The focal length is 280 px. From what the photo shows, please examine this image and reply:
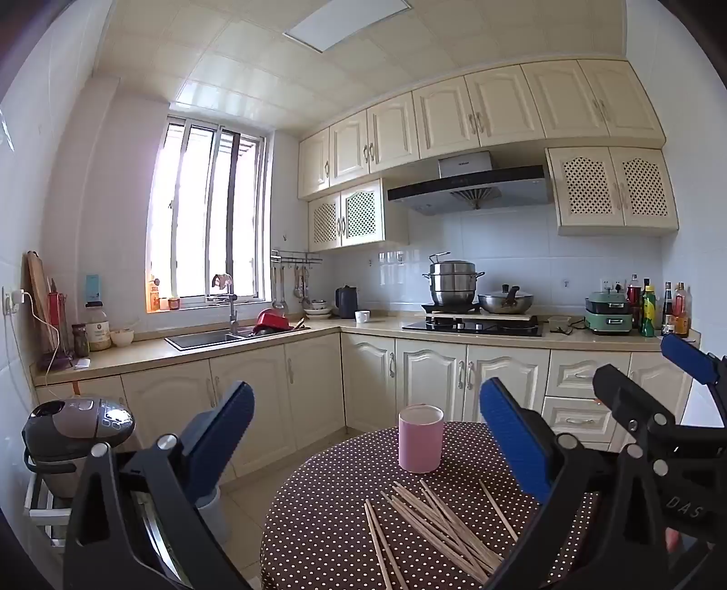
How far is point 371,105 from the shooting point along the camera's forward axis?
1706mm

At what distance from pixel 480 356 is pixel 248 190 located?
2110 millimetres

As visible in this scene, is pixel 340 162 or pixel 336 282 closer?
pixel 340 162

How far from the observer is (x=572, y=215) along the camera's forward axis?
1.128 meters

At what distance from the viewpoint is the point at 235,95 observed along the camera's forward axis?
140.9cm

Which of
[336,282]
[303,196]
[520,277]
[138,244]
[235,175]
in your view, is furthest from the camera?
[336,282]

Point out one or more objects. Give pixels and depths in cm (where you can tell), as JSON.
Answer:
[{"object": "rice cooker", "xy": [77, 427]}, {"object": "pink cup", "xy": [420, 438], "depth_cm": 44.8}, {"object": "brown polka-dot cloth", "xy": [327, 513], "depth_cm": 35.2}]

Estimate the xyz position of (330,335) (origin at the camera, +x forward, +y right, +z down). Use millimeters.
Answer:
(1759, -229, 198)

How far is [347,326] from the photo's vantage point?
1790 mm

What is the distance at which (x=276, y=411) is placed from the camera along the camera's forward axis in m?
1.412

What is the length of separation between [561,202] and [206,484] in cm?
165.5

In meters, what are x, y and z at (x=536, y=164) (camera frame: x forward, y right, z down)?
(1.353, 1.065, -0.877)

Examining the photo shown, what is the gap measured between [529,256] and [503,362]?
0.822m

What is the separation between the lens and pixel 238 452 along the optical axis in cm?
120.1

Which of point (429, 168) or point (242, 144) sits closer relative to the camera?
point (429, 168)

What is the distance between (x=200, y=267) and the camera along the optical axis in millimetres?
1743

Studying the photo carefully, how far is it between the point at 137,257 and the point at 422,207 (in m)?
1.879

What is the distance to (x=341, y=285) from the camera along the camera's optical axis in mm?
2653
